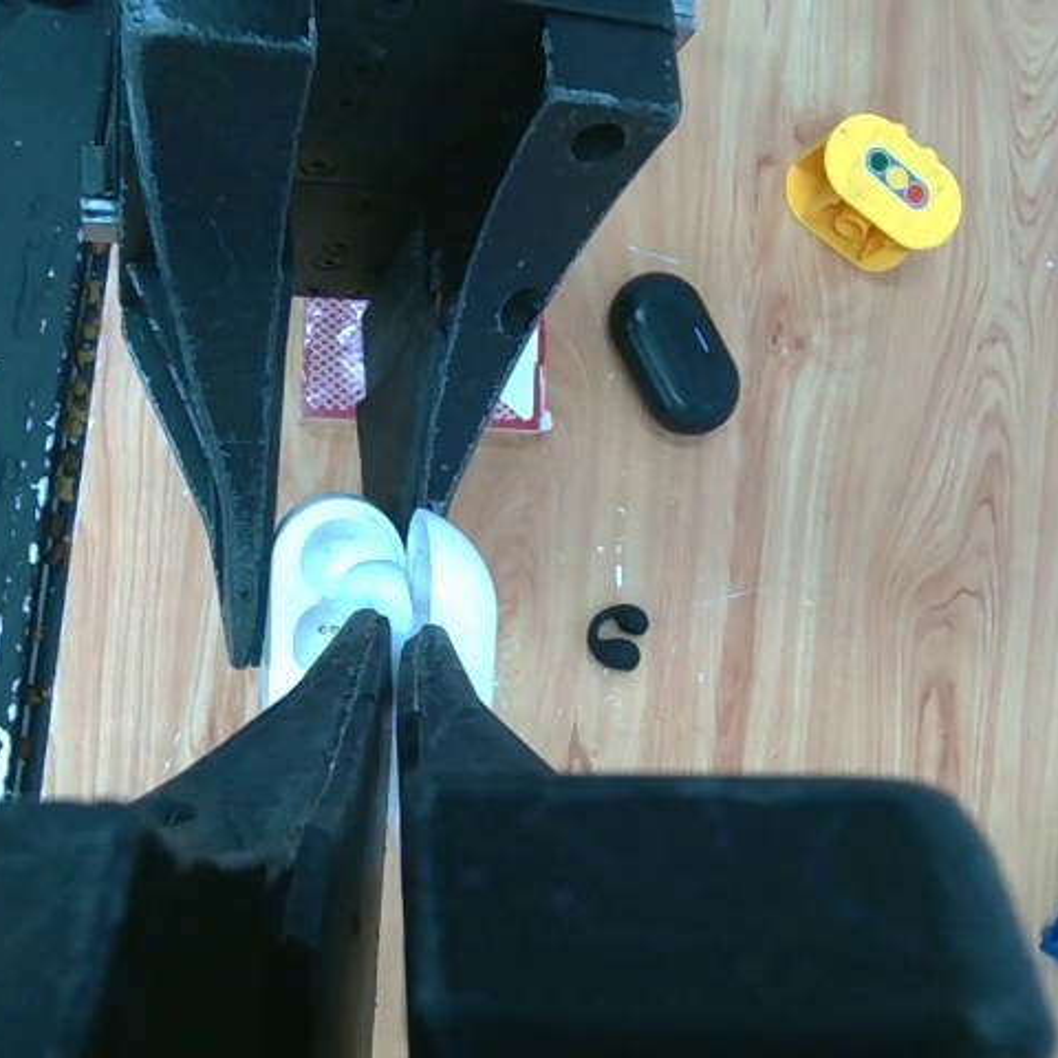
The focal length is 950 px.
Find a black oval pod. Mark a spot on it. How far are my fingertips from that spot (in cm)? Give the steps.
Where the fingertips would meet: at (397, 638), depth ≈ 14.9 cm
Black oval pod: at (668, 342), depth ≈ 36.3 cm
Forward = object depth - fingertip depth = 36.3 - 14.9 = 21.4 cm
Right of the fingertips ≈ 9.6 cm
Down from the fingertips ≈ -8.8 cm
Total distance = sqrt(forward^2 + right^2 + down^2) = sqrt(21.4^2 + 9.6^2 + (-8.8)^2) = 25.1 cm
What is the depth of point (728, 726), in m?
0.387
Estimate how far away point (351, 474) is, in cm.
36.6
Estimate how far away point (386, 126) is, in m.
0.145
